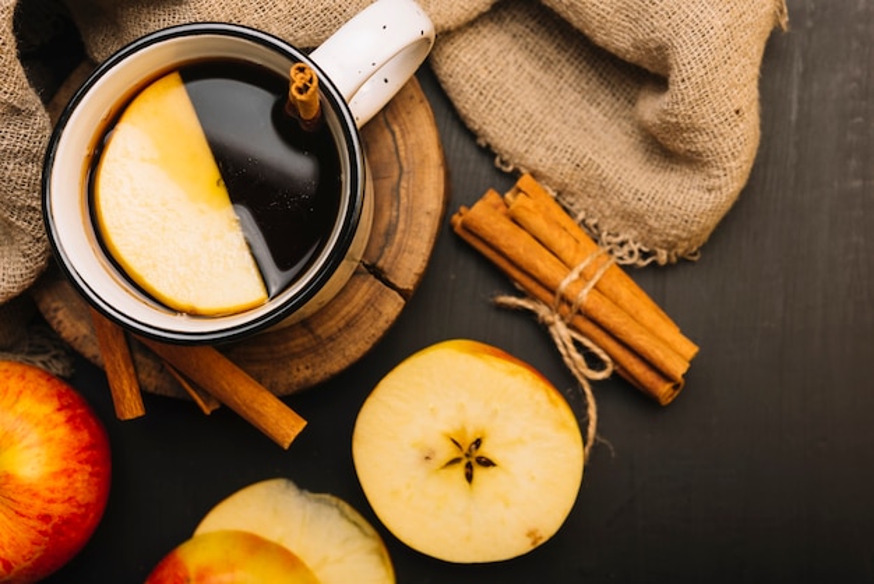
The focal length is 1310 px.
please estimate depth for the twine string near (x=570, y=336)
Maybe 0.43 meters.

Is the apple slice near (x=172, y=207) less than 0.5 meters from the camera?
Yes

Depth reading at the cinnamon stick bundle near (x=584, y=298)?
Roughly 0.43 meters.

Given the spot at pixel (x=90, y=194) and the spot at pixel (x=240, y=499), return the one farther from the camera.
The spot at pixel (x=240, y=499), by depth.

